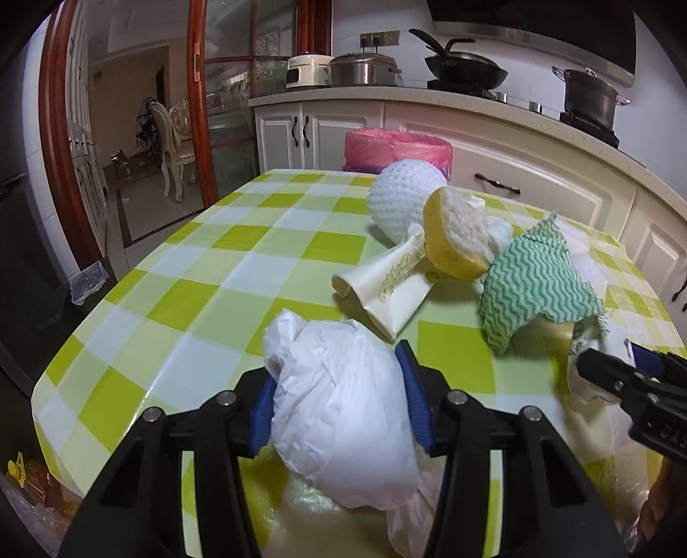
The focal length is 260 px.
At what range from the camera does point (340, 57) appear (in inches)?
33.22

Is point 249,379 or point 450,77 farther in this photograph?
point 450,77

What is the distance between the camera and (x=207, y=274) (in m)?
0.232

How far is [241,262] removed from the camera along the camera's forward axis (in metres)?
0.247

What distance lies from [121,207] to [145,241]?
1.494 meters

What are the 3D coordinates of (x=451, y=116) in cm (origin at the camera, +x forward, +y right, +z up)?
(53.9, 27.9, 42.6)

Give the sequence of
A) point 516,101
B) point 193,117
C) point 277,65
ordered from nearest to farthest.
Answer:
point 516,101
point 193,117
point 277,65

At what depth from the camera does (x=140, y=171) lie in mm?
3528

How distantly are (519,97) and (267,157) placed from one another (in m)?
1.210

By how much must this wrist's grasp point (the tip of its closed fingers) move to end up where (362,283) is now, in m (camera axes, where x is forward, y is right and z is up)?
(0.034, 0.012, 0.034)

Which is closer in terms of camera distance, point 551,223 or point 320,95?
point 551,223

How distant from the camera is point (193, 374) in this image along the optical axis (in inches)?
5.87

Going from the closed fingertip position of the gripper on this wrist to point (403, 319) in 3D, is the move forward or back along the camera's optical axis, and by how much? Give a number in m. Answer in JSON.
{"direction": "forward", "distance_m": 0.047}

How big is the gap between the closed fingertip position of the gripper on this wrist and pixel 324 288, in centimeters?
9.3

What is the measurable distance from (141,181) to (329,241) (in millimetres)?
4447

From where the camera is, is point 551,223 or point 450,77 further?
point 450,77

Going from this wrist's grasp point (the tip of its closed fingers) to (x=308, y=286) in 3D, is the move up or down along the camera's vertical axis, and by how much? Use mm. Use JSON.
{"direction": "up", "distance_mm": 32}

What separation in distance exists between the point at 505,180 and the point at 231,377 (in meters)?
0.687

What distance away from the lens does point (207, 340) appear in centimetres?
17.2

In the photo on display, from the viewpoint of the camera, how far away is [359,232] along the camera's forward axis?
0.292 meters

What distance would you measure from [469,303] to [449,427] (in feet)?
0.524

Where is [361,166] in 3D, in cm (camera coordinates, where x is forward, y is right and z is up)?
(51.1, 4.0, 24.0)

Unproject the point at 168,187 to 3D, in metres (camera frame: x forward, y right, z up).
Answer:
(2.188, -1.803, 0.982)

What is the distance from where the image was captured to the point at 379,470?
0.069 meters

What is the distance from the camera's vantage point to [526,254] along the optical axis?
0.163 metres

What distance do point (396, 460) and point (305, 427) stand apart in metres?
0.032

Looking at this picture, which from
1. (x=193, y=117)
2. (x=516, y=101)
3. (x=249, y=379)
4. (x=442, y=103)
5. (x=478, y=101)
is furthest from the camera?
(x=193, y=117)
